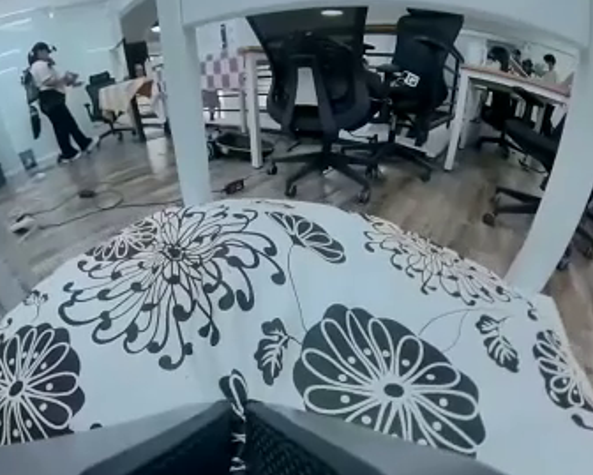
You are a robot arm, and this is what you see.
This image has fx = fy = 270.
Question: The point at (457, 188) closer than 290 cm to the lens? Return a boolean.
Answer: true

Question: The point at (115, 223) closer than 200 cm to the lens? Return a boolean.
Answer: true

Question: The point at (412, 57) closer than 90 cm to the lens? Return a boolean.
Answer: false

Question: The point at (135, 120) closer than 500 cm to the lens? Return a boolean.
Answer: true

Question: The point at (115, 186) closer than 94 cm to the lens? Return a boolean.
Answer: false

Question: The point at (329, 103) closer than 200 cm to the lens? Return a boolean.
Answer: true

